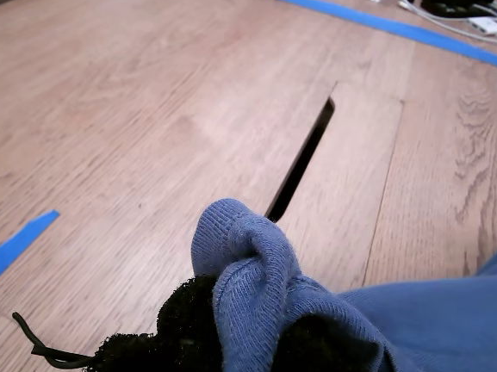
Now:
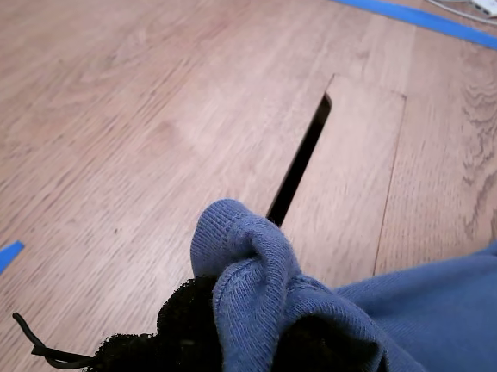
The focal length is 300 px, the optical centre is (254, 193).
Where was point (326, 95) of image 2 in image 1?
[329, 98]
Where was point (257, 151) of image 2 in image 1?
[267, 143]
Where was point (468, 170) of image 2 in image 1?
[460, 166]
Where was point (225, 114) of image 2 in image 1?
[237, 111]
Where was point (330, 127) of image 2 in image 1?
[333, 126]
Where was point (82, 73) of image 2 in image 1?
[109, 73]
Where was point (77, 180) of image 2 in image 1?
[105, 162]
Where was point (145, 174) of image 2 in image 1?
[165, 159]
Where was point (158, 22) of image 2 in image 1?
[177, 32]
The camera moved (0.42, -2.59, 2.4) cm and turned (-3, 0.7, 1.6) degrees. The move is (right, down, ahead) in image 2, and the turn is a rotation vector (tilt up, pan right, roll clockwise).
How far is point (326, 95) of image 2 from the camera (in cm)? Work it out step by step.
Same point in image 1: (329, 98)
Lens distortion: small
With the camera's turn undone = (329, 98) rotated by (3, -0.7, -1.6) degrees = (324, 79)
Parallax in y = 79 - 95 = -16 px
Pixels from centre = 79 - 193 = -114 px
Depth = (focal length * move down - pixels from centre * move ahead) / parallax = (300 * (-2.59) - (-114) * 2.4) / (-16) = (-777 - (-273.6)) / (-16) = -503.4 / (-16) = 31.5 cm
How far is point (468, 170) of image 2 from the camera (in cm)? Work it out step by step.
Same point in image 1: (460, 166)
Lens distortion: small
With the camera's turn undone = (460, 166) rotated by (3, -0.7, -1.6) degrees = (455, 145)
Parallax in y = 145 - 170 = -25 px
Pixels from centre = 145 - 193 = -48 px
Depth = (focal length * move down - pixels from centre * move ahead) / parallax = (300 * (-2.59) - (-48) * 2.4) / (-25) = (-777 - (-115.2)) / (-25) = -661.8 / (-25) = 26.5 cm
